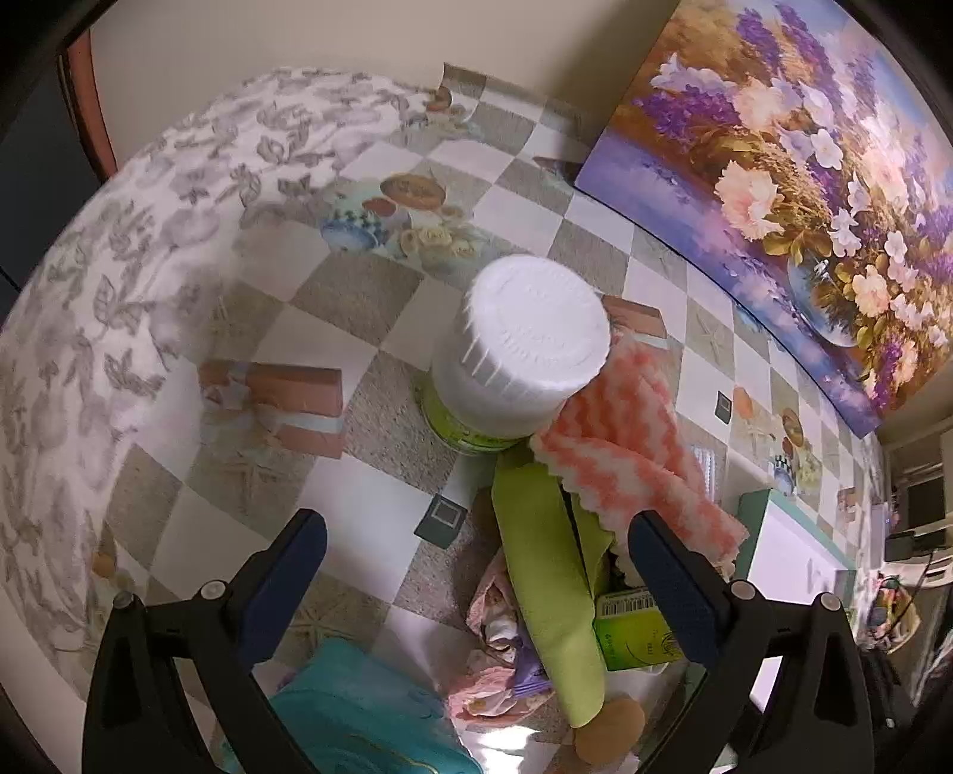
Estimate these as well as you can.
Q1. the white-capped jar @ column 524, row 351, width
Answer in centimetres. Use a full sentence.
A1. Edge to edge, the white-capped jar @ column 524, row 351 spans 4 cm.

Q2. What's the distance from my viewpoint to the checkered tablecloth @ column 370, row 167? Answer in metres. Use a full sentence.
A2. From where the picture was taken, the checkered tablecloth @ column 370, row 167 is about 0.25 m away.

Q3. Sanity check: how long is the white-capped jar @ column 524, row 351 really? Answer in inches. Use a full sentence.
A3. Taking its longest dimension, the white-capped jar @ column 524, row 351 measures about 3 in.

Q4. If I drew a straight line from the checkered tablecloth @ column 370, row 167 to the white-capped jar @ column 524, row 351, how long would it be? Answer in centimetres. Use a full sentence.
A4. The distance from the checkered tablecloth @ column 370, row 167 to the white-capped jar @ column 524, row 351 is 26 cm.

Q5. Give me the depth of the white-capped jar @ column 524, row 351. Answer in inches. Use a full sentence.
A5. In this image, the depth of the white-capped jar @ column 524, row 351 is roughly 4 in.

